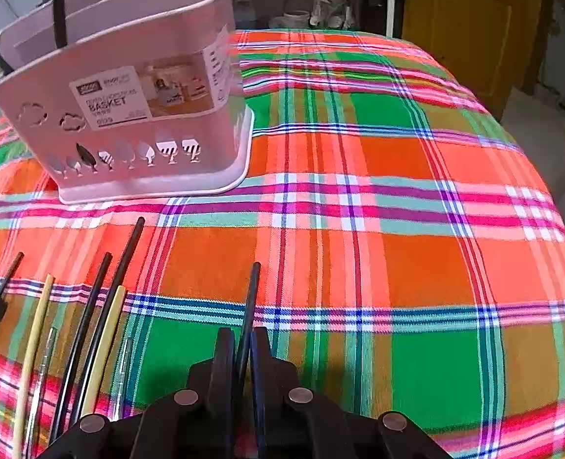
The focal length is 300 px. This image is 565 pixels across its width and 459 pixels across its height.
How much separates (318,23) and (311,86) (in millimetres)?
1349

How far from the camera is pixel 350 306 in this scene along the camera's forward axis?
0.13m

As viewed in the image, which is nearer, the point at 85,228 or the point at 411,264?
the point at 411,264

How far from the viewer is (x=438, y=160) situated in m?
0.18

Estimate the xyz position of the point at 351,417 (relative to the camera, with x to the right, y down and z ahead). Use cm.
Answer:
(2.1, 5.1, 7.1)

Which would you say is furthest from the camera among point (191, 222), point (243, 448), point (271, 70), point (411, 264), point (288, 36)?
point (288, 36)

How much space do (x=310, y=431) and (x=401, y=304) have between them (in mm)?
81

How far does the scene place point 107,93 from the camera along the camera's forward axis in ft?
0.40

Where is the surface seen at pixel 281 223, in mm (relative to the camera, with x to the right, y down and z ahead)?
(-1, -3, 159)

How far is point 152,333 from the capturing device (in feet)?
0.41

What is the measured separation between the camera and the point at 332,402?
2.90 inches

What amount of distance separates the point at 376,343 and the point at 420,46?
1.54 m

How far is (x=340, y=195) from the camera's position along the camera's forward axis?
0.553 feet

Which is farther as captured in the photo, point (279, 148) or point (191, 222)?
point (279, 148)

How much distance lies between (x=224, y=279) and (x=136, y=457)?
0.10 metres

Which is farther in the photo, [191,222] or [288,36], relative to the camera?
[288,36]

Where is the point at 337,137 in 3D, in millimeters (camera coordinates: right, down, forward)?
(39, -63, 200)

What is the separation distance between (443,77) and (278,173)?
0.777 feet

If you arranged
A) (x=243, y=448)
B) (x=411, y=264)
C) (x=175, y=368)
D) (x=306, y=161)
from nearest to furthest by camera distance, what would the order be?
(x=243, y=448)
(x=175, y=368)
(x=411, y=264)
(x=306, y=161)

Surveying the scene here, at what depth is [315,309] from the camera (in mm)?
129

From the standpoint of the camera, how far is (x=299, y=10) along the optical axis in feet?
4.05

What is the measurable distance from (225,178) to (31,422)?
180 mm

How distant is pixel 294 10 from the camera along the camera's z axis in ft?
4.05
